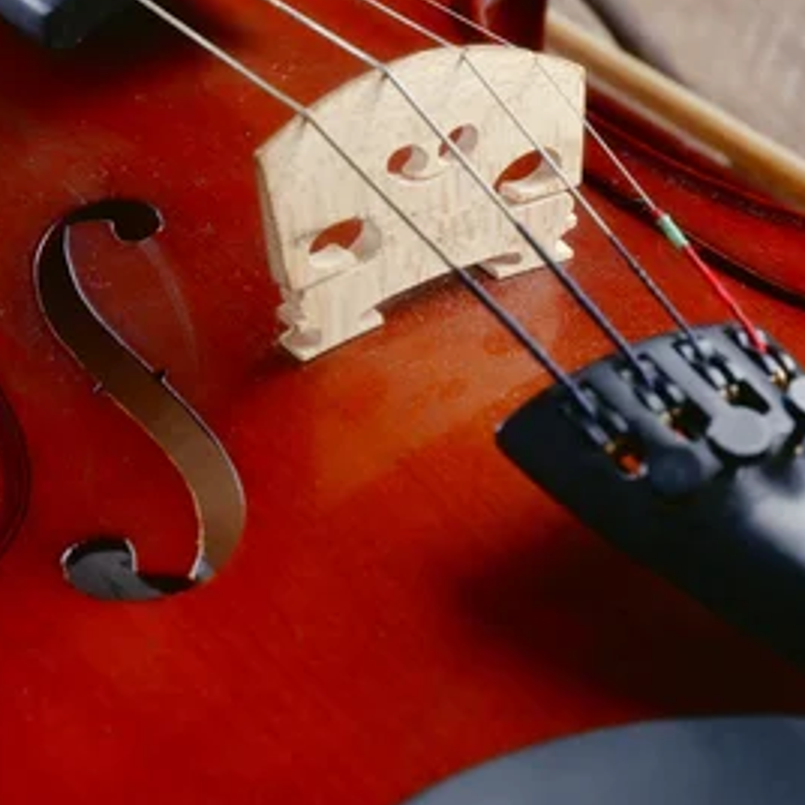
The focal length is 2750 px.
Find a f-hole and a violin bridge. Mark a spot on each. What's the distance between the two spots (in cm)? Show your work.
F-hole: at (145, 410), depth ≈ 31.5 cm
Violin bridge: at (422, 181), depth ≈ 30.9 cm
Difference across the image ≈ 4.0 cm
Depth difference = 31.5 - 30.9 = 0.6 cm
Distance = √(difference across the image² + depth difference²) = √(4.0² + 0.6²) = 4.0 cm
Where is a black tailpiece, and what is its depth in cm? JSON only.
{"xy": [746, 500], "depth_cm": 27.0}
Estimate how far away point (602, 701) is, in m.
0.27
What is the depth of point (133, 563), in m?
0.30
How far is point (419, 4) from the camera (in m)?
0.37
